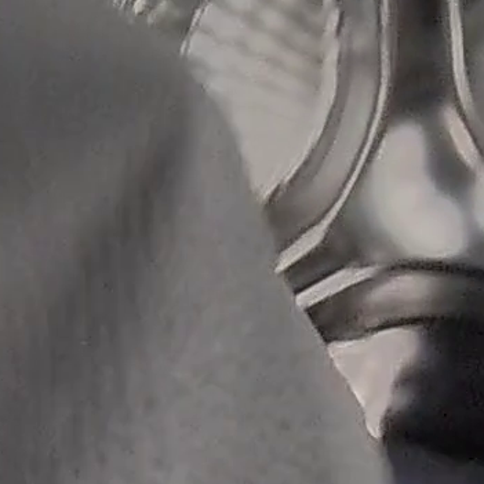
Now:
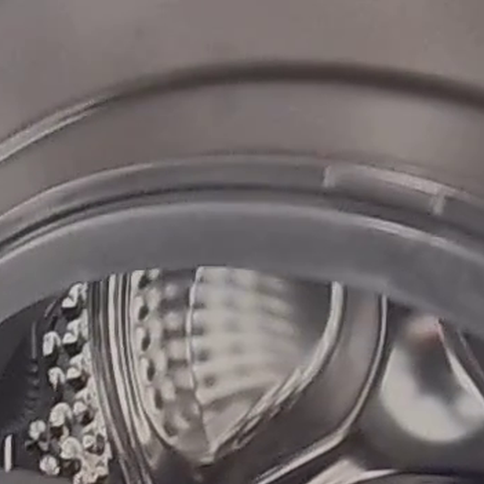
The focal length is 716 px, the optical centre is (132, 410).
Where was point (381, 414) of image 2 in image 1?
[374, 218]
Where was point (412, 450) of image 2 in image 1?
[411, 260]
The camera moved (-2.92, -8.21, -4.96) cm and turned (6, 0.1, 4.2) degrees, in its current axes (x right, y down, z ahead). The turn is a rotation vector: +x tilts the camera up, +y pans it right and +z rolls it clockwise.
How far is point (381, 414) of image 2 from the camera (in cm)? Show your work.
Match in image 1: (374, 218)
Lens distortion: too large to triangulate
Estimated depth ~ 44.0 cm
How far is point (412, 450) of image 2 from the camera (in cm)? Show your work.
Match in image 1: (411, 260)
Lens distortion: too large to triangulate
Estimated depth ~ 43.6 cm
